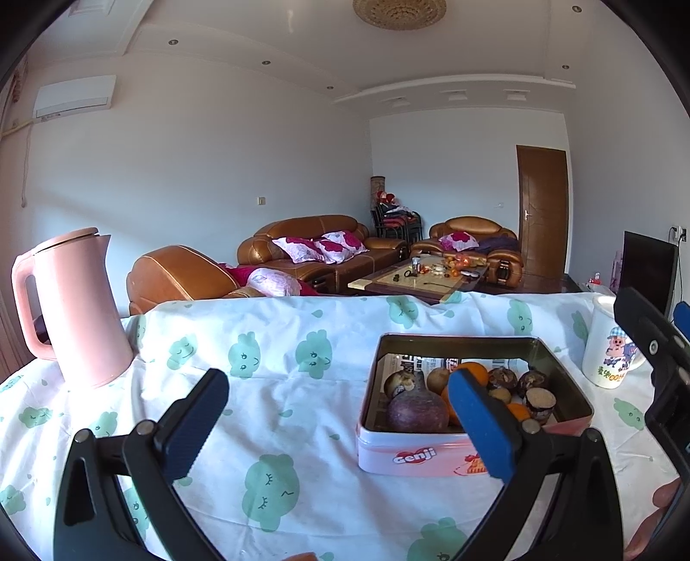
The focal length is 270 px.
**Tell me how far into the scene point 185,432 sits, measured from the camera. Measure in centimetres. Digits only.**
6.4

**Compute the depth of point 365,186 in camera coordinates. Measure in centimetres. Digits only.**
430.9

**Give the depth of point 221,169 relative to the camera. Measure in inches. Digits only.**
89.3

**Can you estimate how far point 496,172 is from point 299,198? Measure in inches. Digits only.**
121.8

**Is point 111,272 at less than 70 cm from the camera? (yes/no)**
No.

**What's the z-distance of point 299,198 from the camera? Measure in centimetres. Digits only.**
320.8

